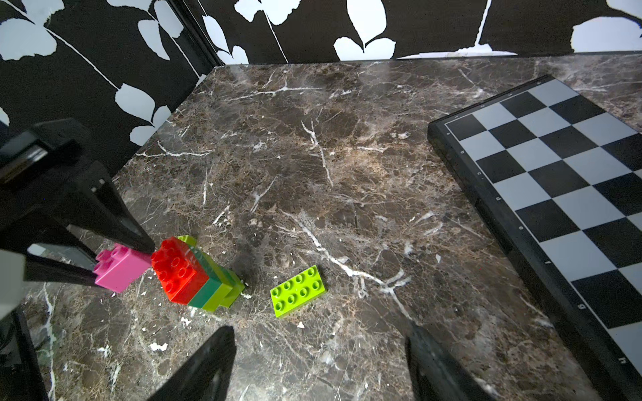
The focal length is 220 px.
<question>Is the pink brick near (121, 265) farther from the gripper's fingertips than 300 mm, taking the shortest straight path?</question>
<answer>no</answer>
<question>Going by the photo, to move the red building block near (181, 274) to where the black-and-grey checkered board near (556, 153) is, would you go right or left?</question>
<answer>right</answer>
<question>Down or up: in the picture, where is the red building block near (181, 274) compared with the black-and-grey checkered board near (556, 153)?</question>
<answer>down</answer>
